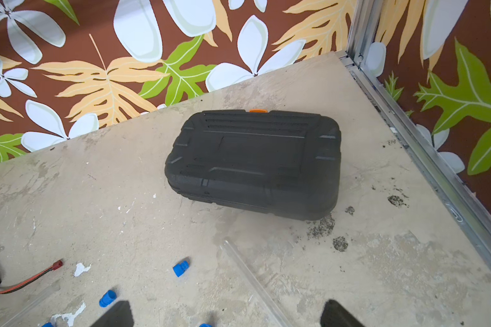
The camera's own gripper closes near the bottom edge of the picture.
* **the black case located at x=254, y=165 fingertip range (inches):** 8.4
